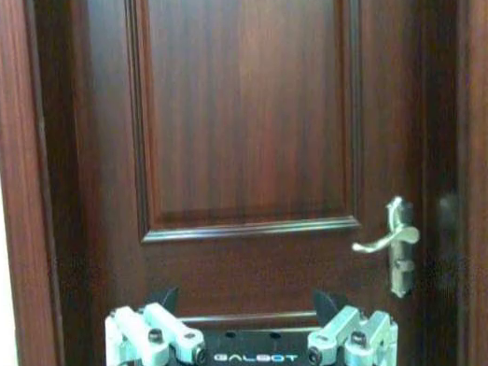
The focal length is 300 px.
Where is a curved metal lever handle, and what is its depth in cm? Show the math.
Location: (408, 234)
Edge pixels: (351, 246), (419, 232)
Apparent size = sqrt((419 - 351)**2 + (246 - 232)**2) = 69 px
Physical size ~ 11.8 cm
Depth = focal length * physical size / apparent size = 300 * 11.8 / 69 = 51.3 cm
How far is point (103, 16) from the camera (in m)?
0.593
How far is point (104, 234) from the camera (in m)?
0.611
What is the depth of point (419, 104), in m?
0.566
